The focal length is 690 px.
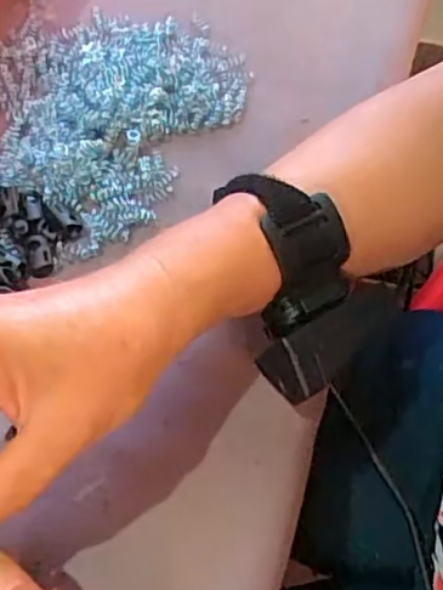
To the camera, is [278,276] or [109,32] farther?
[109,32]

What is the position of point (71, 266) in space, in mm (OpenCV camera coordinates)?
(-79, -16, 372)

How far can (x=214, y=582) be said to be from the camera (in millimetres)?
308

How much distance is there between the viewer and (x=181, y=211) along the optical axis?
15.28 inches

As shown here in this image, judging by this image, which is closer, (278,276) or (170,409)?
(278,276)

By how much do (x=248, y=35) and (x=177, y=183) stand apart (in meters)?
0.127

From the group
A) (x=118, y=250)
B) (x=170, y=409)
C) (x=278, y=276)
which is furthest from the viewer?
(x=118, y=250)

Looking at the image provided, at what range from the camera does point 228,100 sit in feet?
1.361

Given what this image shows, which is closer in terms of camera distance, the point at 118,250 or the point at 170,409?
the point at 170,409

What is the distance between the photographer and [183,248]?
0.934 ft

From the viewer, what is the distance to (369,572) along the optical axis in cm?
44.5

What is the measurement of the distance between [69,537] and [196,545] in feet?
0.183

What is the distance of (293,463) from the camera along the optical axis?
1.080 ft

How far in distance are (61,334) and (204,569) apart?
0.134 m

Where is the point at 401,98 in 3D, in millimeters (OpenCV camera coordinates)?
(90, -98, 338)

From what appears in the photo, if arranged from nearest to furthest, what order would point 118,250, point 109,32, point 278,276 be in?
1. point 278,276
2. point 118,250
3. point 109,32

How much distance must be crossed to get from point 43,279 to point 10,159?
7.6cm

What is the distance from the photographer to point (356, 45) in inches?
17.88

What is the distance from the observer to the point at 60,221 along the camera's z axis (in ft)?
1.229

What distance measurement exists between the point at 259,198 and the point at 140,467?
0.138 meters

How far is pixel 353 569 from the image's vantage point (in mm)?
447

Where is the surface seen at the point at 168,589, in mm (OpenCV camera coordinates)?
(-22, 126, 305)

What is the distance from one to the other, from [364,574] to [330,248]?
246 mm
